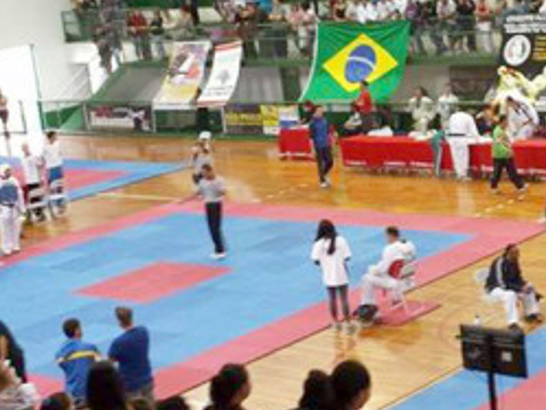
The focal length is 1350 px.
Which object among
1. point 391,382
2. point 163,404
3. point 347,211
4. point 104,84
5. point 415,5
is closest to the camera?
point 163,404

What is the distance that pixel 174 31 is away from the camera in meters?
38.8

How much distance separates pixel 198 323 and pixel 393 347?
343cm

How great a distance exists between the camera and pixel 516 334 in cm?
981

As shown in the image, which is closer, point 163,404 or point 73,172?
point 163,404

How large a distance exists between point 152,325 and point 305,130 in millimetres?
12215

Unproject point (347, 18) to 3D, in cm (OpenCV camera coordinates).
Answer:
(188, -475, 3428)

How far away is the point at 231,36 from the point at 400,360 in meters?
21.7

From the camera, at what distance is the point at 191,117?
3786 centimetres

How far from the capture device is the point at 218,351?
702 inches

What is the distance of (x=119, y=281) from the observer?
72.8 ft

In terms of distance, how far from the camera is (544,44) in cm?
2879

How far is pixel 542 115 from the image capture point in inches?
1111

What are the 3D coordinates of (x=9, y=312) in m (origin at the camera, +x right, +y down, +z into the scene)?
(-3.90, 1.59, 21.21)

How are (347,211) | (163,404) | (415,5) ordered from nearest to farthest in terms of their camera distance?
(163,404), (347,211), (415,5)

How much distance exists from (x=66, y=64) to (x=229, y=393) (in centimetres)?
3869

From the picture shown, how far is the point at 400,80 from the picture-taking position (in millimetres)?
32069

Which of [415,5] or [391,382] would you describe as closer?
[391,382]

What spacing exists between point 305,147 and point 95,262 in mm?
8469

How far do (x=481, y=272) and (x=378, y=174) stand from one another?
900 centimetres

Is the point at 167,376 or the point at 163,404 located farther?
the point at 167,376

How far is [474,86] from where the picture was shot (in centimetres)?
3152

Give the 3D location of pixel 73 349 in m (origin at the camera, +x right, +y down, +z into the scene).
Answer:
(-1.78, 1.30, 12.75)
